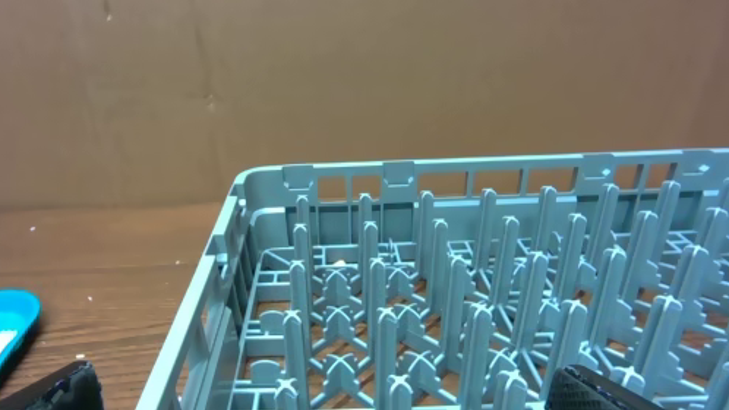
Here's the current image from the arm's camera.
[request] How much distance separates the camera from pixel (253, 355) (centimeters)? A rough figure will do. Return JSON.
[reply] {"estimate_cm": 36}
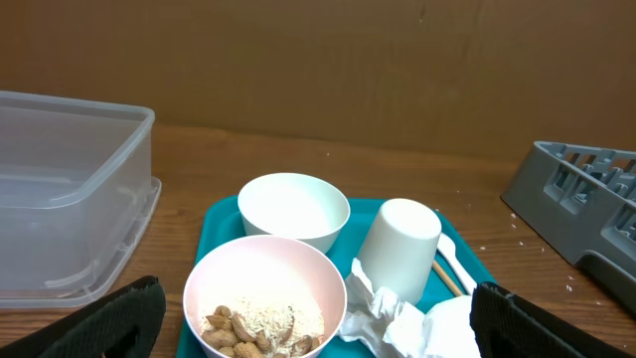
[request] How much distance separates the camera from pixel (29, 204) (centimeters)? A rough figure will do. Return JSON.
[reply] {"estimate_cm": 20}
